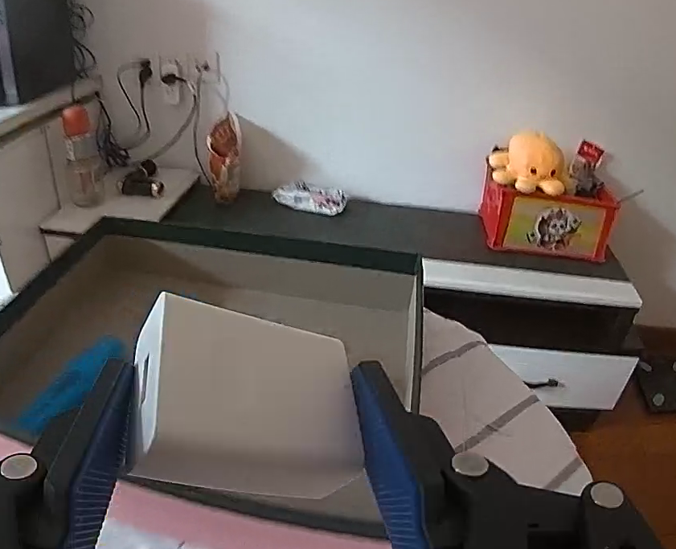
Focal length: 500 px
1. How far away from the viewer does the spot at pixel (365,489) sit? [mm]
262 mm
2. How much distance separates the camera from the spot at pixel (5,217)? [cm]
93.0 cm
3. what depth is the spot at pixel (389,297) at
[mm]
401 mm
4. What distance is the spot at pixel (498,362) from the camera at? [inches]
14.2 in
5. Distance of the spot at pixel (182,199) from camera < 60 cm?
nope
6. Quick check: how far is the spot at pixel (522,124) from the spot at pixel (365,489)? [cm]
116.3 cm
